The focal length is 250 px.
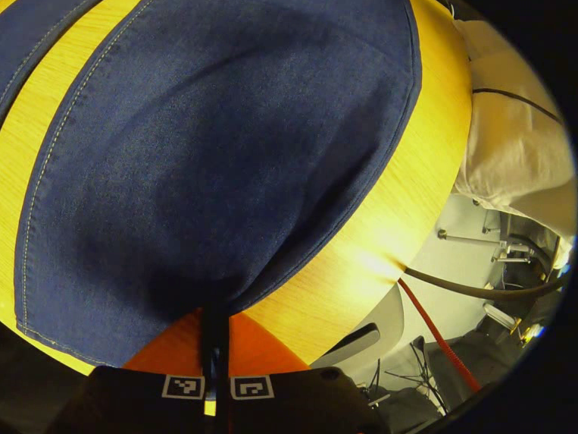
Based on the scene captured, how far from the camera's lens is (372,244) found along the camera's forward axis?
0.18 metres

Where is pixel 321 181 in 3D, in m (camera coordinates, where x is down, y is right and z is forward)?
(-0.024, 0.021, 0.150)

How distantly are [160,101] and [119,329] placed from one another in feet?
0.63

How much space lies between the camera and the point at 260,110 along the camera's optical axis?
129 millimetres

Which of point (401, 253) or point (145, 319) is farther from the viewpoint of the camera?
point (401, 253)

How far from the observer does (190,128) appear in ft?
0.40

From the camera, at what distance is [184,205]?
13.1 cm

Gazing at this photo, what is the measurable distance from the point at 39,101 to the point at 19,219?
11.0 cm

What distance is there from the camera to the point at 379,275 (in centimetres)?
18.8

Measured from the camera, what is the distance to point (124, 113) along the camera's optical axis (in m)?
0.11

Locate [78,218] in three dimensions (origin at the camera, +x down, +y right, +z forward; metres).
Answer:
(0.001, -0.134, 0.113)

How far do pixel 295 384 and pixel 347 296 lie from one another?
0.420 ft

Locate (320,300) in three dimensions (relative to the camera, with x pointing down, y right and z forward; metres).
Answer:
(0.071, 0.027, 0.177)

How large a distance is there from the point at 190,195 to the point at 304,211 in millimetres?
71

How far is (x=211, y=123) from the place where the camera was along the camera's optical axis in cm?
12.5

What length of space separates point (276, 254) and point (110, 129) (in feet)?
0.46

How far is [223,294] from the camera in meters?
0.15

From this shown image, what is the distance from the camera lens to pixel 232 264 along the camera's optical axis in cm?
14.6

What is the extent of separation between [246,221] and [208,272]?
4.5cm

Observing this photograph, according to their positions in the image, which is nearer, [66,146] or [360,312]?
[66,146]

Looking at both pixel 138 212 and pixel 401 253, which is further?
pixel 401 253
